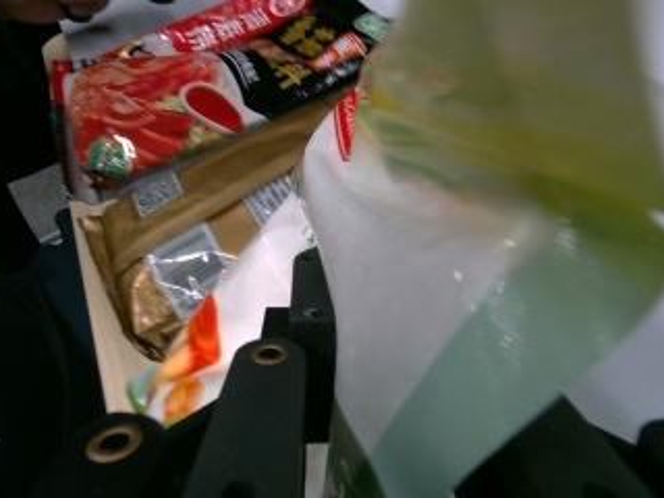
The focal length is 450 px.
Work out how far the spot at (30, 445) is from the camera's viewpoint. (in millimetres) About 228 millimetres from the camera.
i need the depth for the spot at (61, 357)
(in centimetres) Estimated at 27.4 centimetres.
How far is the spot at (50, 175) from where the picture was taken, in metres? About 1.405 metres.
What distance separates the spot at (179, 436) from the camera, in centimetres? Around 6.0 centimetres.
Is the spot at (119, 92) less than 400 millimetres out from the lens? Yes.
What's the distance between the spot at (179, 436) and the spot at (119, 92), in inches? Straight line: 9.7 inches.
